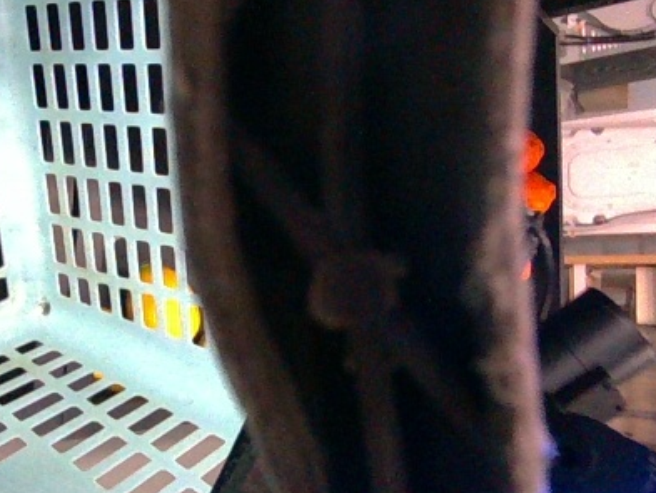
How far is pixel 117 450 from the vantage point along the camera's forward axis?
27.8 cm

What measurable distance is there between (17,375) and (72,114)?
0.432 feet

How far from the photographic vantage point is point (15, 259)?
13.62 inches

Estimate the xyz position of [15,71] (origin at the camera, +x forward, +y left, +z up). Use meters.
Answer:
(0.318, 0.157, 0.089)

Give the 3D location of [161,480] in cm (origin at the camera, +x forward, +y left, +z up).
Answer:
(26.6, 6.8, -9.5)

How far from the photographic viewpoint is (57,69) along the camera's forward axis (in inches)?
12.08

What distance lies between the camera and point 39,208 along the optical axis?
34.3 centimetres

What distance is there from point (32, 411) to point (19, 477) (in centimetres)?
3.9

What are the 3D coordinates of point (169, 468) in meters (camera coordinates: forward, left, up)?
(0.272, 0.066, -0.092)

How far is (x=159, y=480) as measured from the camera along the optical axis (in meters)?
0.266

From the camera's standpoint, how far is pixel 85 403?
11.90 inches

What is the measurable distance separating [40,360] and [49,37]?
0.528 feet

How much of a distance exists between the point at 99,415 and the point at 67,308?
82 millimetres

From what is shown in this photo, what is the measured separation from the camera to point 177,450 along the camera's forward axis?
0.922 feet

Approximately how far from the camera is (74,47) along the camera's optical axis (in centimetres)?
29.3

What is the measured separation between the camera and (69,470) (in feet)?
0.873
